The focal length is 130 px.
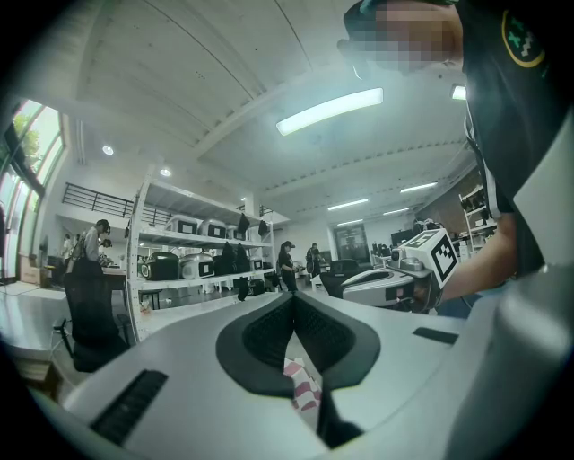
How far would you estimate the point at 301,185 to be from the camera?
2.976m

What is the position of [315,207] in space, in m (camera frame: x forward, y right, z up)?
(4.818, 0.908, 0.715)

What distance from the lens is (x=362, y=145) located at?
2.029m

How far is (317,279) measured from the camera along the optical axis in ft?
7.159

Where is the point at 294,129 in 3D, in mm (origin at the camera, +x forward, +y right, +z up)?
(1332, 50, 1103)

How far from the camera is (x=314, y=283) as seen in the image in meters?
2.175

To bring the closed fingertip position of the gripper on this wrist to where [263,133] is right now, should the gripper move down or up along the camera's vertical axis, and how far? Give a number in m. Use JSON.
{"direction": "up", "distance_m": 1.403}

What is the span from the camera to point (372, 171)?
9.085ft

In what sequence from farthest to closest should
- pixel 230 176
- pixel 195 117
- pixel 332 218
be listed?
pixel 332 218 > pixel 230 176 > pixel 195 117

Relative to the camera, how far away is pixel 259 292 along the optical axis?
2094mm

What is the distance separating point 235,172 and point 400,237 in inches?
284.57

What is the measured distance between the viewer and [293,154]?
219.4cm

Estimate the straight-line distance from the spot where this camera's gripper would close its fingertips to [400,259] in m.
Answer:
0.188

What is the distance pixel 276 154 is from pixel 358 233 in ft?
17.908

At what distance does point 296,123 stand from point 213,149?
137.8cm

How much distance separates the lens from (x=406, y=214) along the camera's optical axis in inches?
212.09

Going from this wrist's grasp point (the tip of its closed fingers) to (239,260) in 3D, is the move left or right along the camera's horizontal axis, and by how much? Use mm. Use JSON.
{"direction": "left", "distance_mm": 633}

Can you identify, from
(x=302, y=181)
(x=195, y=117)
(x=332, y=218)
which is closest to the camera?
(x=195, y=117)

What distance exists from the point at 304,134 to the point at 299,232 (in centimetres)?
431.4

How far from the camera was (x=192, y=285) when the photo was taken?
1.014 metres

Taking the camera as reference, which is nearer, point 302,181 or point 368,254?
point 302,181

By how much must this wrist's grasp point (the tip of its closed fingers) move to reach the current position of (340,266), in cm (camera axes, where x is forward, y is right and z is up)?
(111.6, 47.2, -31.7)

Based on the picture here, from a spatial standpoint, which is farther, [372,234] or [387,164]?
[372,234]

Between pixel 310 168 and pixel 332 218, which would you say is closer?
pixel 310 168

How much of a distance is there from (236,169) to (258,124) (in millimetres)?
1067

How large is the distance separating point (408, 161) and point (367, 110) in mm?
1966

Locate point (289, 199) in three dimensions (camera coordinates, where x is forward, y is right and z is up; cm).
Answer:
(400.2, -2.6, 83.5)
